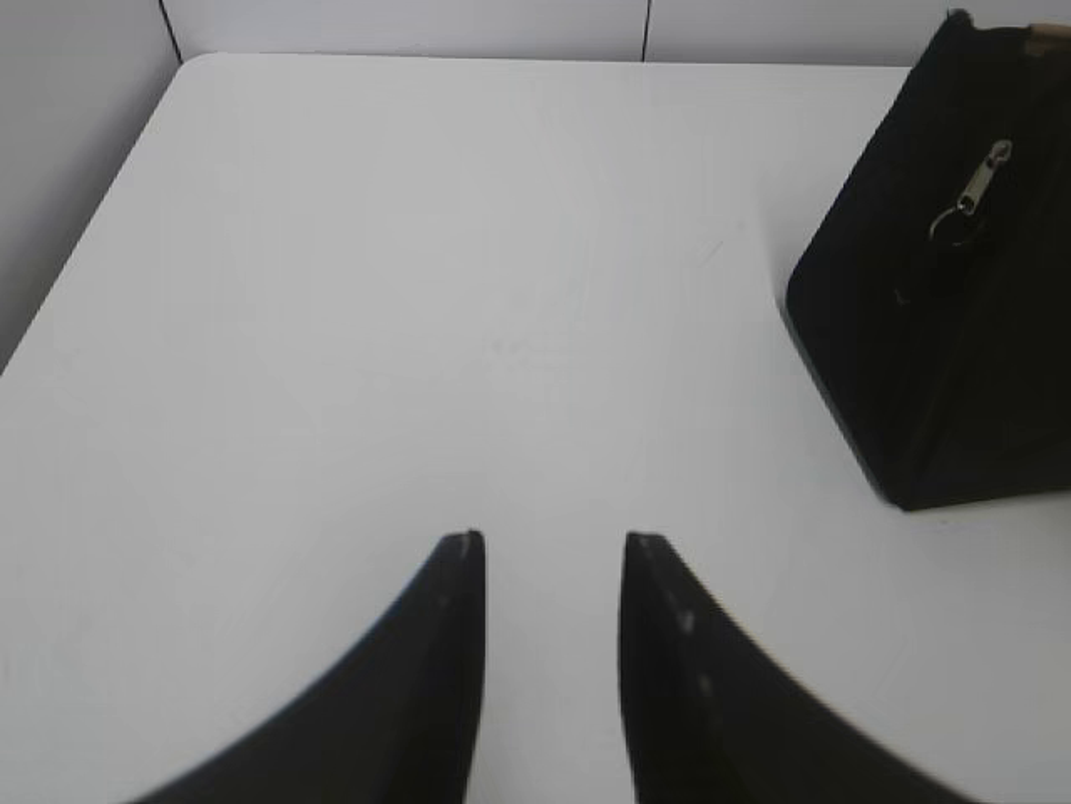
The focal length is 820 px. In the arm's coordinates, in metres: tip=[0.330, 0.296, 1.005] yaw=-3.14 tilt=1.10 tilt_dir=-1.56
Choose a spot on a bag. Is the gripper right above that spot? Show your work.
Bag: pixel (927, 300)
Where the gripper would land: below the image
Error right in the image: about 0.161 m
Error up in the image: about 0.205 m
Image right, in the arm's axes = (cos(yaw), sin(yaw)) = (cos(-3.14), sin(-3.14)) = (-1.000, -0.002)
Image up, in the arm's axes = (-sin(yaw), cos(yaw)) = (0.002, -1.000)
Move = error right * image right + error up * image up = 0.161 * (-1.000, -0.002) + 0.205 * (0.002, -1.000) = (-0.161, -0.205) m
New position = tip + move = (0.330, 0.296) + (-0.161, -0.205) = (0.169, 0.091) m
Distance to move = sqrt((-0.161)^2 + (-0.205)^2) = 0.261 m
Lined up (within 0.02 m)? 0.261 >= 0.02, so no
